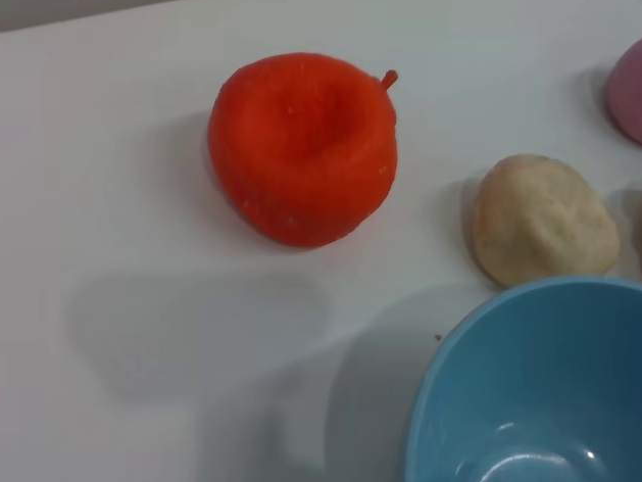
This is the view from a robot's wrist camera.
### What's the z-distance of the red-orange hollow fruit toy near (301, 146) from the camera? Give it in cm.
The camera is 25cm from the red-orange hollow fruit toy near (301, 146).

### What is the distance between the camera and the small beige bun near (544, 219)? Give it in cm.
27cm or so.

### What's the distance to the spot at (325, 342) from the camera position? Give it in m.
It's 0.26m away.

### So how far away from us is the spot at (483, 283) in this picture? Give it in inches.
Somewhere near 11in.

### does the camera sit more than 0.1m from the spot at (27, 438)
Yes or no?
Yes

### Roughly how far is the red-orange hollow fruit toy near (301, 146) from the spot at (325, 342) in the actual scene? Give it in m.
Straight line: 0.08m.

